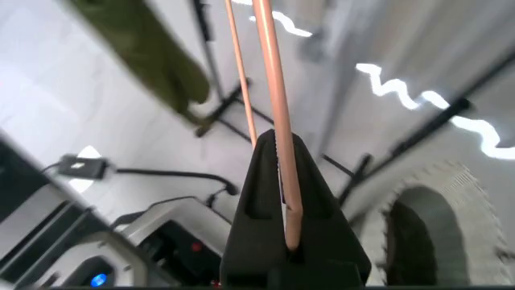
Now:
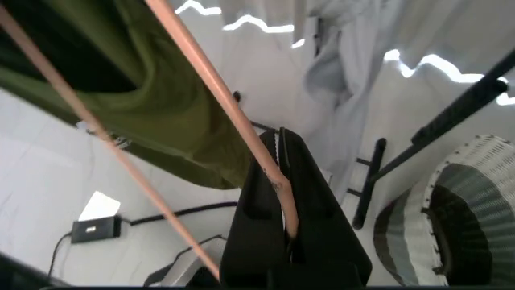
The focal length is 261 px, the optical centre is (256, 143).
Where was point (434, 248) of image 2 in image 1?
[382, 246]
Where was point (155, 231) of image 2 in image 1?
[137, 182]
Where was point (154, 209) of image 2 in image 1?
[142, 164]
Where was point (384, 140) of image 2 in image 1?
[369, 156]
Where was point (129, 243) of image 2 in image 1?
[111, 187]
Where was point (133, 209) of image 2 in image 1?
[122, 159]
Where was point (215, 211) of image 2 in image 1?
[196, 179]
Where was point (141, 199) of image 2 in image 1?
[132, 151]
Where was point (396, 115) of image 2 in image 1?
[387, 137]
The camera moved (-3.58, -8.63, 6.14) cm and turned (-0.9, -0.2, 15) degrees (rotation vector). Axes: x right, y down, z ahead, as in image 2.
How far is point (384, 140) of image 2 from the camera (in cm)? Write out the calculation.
Same point in image 1: (369, 156)
Lens distortion: small
Without the rotation = (369, 156) rotated by (0.9, 0.2, -15) degrees = (369, 122)
Disparity in y = 122 − 140 = -18 px
Pixels from centre = 122 − 143 = -21 px
Depth = (focal length × move down − pixels from centre × move ahead) / disparity = (261 × (-8.63) − (-21) × 6.14) / (-18) = (-2252.43 − (-128.94)) / (-18) = -2123.49 / (-18) = 118.0 cm
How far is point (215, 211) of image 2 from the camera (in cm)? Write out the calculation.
Same point in image 1: (196, 179)
Lens distortion: small
Without the rotation = (196, 179) rotated by (0.9, 0.2, -15) degrees = (208, 189)
Disparity in y = 189 − 211 = -22 px
Pixels from centre = 189 − 143 = 46 px
Depth = (focal length × move down − pixels from centre × move ahead) / disparity = (261 × (-8.63) − 46 × 6.14) / (-22) = (-2252.43 − 282.44) / (-22) = -2534.87 / (-22) = 115.2 cm
